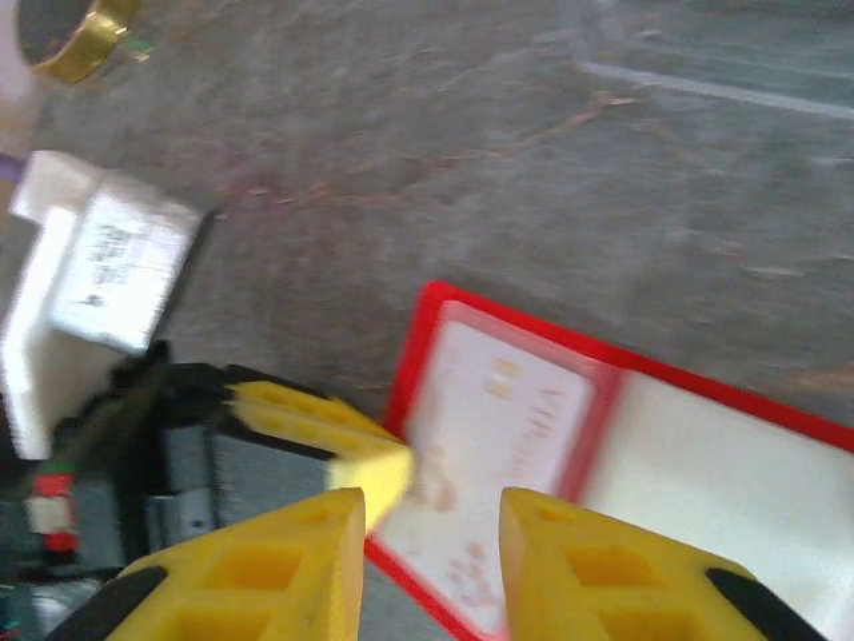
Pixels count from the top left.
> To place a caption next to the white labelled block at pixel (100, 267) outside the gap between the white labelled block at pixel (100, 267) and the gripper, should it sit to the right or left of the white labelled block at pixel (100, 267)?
left
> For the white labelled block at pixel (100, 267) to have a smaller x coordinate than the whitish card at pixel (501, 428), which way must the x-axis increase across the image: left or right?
right
